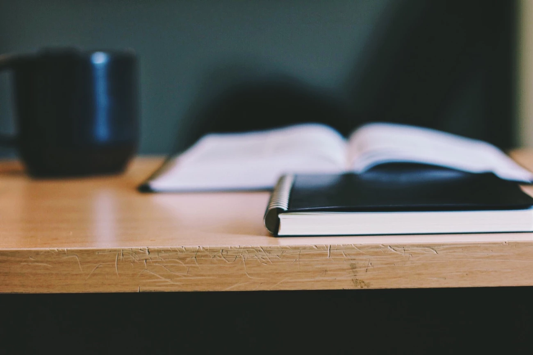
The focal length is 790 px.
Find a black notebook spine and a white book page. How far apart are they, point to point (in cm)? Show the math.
Black notebook spine: at (278, 202), depth ≈ 43.7 cm
White book page: at (253, 159), depth ≈ 57.3 cm
Difference in the image plane ≈ 3.1 cm
Depth difference = 57.3 − 43.7 = 13.6 cm
Straight-line distance = √(difference in the image plane² + depth difference²) = √(3.1² + 13.6²) = 13.9 cm
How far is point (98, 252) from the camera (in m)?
0.41
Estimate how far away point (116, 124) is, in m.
0.61
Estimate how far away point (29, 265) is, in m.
0.41
